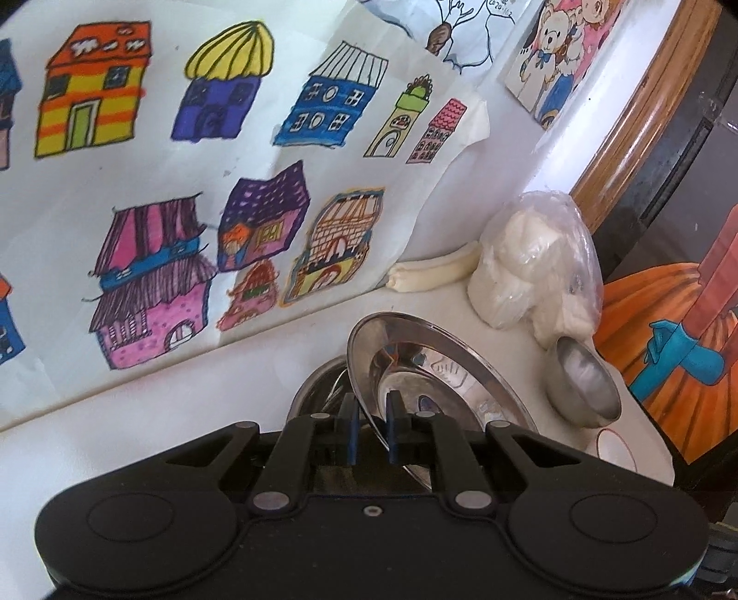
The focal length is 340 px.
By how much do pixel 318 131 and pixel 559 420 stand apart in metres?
0.377

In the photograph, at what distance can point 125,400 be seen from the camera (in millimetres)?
165

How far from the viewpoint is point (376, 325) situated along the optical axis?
21.3cm

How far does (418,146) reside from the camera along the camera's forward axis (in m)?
0.237

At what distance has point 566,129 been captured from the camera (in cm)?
45.7

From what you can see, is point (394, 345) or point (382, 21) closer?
point (382, 21)

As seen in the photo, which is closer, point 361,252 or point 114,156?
point 114,156

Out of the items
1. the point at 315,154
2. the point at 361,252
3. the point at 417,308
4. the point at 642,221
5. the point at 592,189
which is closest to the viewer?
the point at 315,154

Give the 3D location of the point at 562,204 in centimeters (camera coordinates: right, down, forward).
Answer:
(23.6, -14.1, 36.4)

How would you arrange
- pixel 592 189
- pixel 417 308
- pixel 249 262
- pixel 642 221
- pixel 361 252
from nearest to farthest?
pixel 249 262, pixel 361 252, pixel 417 308, pixel 592 189, pixel 642 221

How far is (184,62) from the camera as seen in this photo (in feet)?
0.279

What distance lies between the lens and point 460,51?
175mm

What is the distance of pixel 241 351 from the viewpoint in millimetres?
232

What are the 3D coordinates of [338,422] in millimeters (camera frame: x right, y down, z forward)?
(-11, 34, 109)

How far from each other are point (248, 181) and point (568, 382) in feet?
1.109

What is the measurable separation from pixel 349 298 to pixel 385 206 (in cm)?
9.6

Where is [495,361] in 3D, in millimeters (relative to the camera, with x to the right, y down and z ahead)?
(138, 49, 369)

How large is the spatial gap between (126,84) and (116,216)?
5.8 centimetres

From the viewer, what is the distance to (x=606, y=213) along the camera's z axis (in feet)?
1.561

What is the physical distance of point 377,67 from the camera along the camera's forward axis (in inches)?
5.91

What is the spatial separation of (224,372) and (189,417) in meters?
0.042

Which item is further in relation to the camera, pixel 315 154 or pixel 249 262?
pixel 249 262

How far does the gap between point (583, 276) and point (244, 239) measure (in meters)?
0.377
